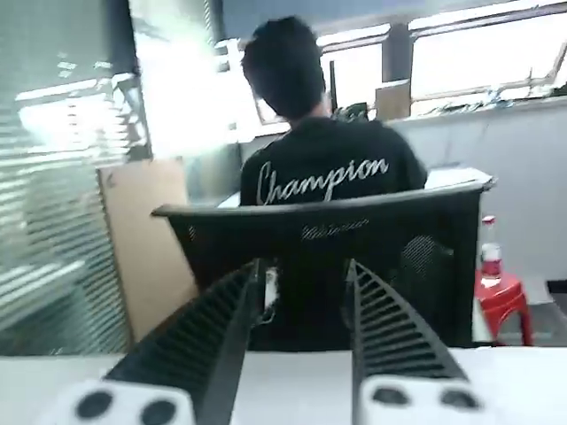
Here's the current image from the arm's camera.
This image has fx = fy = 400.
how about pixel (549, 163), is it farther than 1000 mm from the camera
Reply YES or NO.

YES

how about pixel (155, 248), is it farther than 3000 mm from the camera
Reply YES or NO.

NO

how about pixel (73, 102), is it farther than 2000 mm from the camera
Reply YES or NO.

NO

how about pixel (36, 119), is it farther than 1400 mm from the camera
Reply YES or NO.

NO

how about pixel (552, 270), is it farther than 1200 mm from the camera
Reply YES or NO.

YES

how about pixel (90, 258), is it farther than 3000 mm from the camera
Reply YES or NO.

NO

